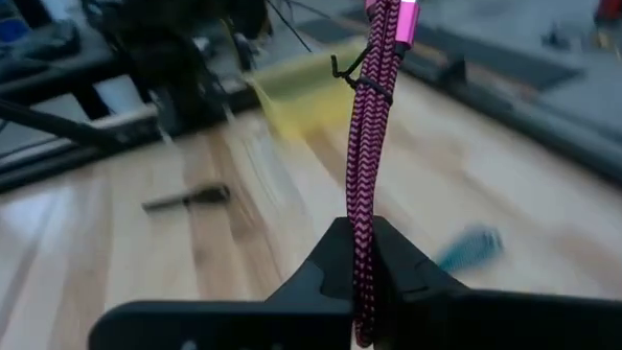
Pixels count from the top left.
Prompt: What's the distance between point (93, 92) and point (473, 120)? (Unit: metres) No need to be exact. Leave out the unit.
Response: 0.91

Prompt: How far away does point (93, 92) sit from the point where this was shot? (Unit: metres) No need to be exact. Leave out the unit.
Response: 0.89

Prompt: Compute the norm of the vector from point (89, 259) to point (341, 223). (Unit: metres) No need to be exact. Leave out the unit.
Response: 0.39

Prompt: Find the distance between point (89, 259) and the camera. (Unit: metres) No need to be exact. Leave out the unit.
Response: 0.38

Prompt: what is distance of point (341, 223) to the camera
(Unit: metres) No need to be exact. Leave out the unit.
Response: 0.10

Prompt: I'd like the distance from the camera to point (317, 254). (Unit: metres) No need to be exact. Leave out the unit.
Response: 0.08

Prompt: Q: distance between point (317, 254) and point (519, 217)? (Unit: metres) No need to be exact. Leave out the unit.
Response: 0.31

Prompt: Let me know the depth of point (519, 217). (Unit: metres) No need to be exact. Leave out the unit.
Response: 0.31

